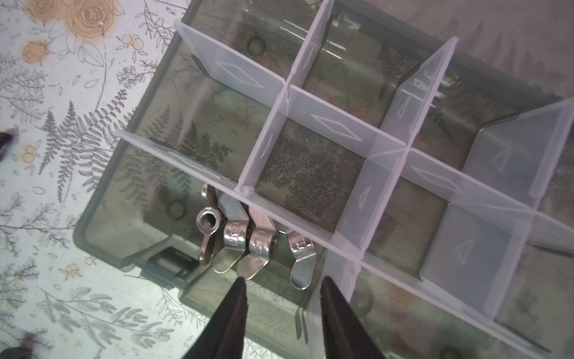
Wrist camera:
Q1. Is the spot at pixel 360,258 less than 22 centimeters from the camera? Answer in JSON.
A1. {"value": true}

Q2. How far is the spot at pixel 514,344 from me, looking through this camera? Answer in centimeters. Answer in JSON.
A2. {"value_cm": 10.1}

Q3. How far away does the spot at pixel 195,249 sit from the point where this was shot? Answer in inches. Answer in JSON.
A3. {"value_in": 6.3}

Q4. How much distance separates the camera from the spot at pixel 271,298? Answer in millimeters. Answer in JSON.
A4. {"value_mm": 159}

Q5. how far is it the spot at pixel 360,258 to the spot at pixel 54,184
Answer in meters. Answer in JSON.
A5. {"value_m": 0.239}

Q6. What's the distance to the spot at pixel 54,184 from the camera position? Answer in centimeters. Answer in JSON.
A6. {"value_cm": 16.6}

